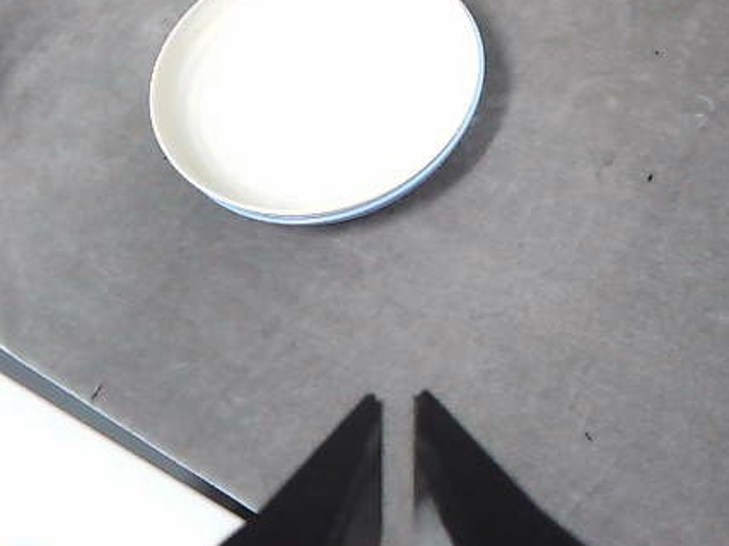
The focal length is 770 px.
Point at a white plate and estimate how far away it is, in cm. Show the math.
Pixel: (318, 82)
Edge pixels: (151, 86), (480, 86)
Span in pixels = 480 − 151 = 329 px
Real span ≈ 20.6 cm
Distance from the camera = focal length × real span / span in pixels = 770 × 20.6 / 329 = 48.2 cm
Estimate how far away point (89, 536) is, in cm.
39.6
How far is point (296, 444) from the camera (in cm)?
39.6
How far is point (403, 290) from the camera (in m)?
0.423
